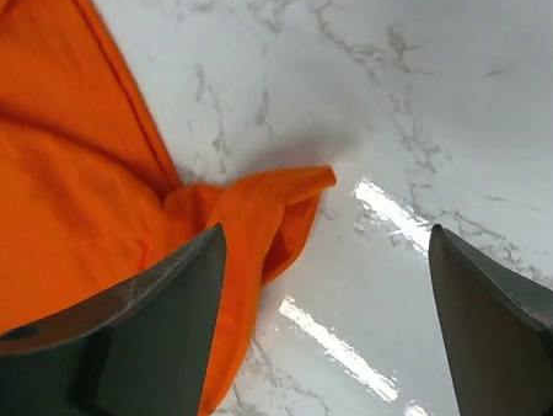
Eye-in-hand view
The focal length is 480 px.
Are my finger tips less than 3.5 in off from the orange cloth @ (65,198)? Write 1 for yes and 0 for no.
0

